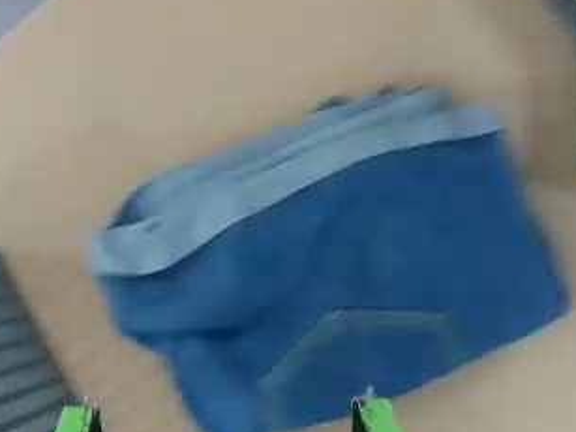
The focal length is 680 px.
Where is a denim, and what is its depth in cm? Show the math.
Location: (336, 265)
Edges: (145, 345), (521, 180)
Apparent span = √((521 - 145)² + (345 - 180)²) = 411 px
Physical span ≈ 25.3 cm
Distance = focal length × physical span / apparent span = 680 × 25.3 / 411 = 41.9 cm
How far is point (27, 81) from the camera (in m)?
0.51
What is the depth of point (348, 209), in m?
0.40
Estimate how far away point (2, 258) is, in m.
0.52
